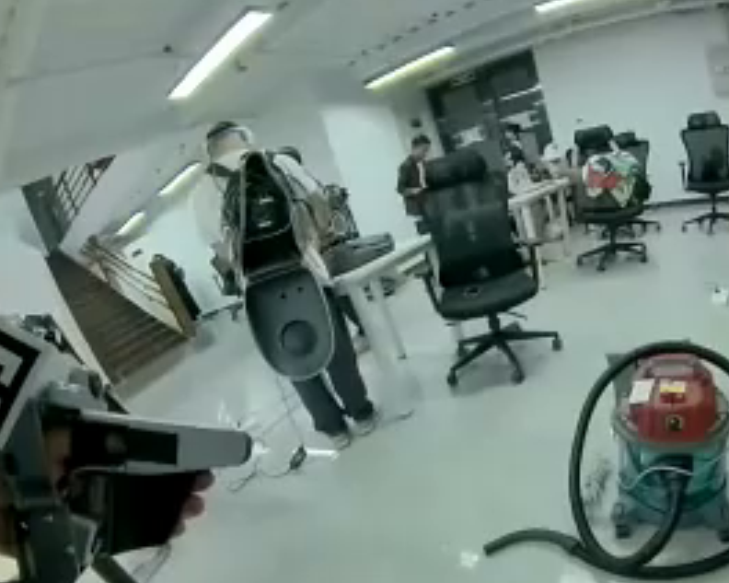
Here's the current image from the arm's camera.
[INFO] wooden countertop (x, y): wooden countertop not found
[INFO] proximity winner the surface at (727, 288) vs the surface at (578, 142): surface at (727, 288)
[INFO] cleaner position in the image: (675, 451)
